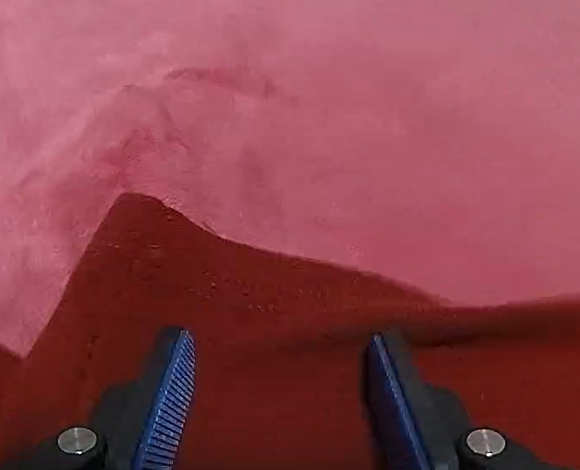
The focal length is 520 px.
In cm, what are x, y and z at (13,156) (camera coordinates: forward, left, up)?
(15.7, 9.3, 2.6)

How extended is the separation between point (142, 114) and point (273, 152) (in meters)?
0.052

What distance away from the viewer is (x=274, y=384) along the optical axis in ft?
0.395

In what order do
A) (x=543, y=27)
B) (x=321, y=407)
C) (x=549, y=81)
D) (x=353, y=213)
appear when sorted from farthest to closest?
1. (x=543, y=27)
2. (x=549, y=81)
3. (x=353, y=213)
4. (x=321, y=407)

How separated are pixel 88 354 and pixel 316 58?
0.197m

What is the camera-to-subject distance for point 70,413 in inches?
4.05

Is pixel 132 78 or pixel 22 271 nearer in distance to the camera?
pixel 22 271

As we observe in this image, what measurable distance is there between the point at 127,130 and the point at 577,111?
1.005 feet

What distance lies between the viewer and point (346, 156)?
20.5cm

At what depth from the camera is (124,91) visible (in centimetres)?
19.7

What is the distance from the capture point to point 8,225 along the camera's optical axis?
5.43 inches

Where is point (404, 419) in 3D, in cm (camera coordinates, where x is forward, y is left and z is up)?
(8.4, -2.0, -3.2)

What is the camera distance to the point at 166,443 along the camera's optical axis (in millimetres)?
86

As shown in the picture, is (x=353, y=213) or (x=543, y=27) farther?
(x=543, y=27)

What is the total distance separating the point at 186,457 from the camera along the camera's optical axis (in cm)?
10.5

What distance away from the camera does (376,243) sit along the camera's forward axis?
17.4 cm

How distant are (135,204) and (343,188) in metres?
0.077

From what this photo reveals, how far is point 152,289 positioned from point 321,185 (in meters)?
0.079

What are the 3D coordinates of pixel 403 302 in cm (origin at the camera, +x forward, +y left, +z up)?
(14.6, -3.2, -1.9)

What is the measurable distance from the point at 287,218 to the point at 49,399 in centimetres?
9.5

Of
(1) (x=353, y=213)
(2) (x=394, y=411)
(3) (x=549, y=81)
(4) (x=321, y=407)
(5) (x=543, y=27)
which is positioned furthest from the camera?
(5) (x=543, y=27)

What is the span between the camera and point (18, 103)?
0.576 ft
